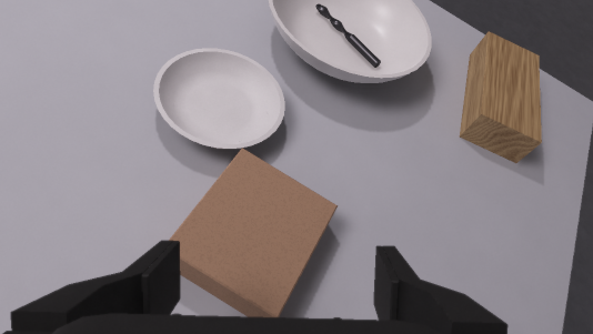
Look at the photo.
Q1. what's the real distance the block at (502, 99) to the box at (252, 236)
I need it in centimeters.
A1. Approx. 22.4 centimeters

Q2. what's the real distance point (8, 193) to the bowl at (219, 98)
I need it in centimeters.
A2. Approx. 12.7 centimeters

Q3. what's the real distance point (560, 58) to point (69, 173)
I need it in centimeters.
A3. Approx. 252.9 centimeters

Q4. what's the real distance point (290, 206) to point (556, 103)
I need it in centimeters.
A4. Approx. 29.8 centimeters

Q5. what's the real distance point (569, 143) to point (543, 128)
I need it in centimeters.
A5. Approx. 2.5 centimeters

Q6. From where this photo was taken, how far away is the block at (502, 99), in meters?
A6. Approx. 0.340 meters

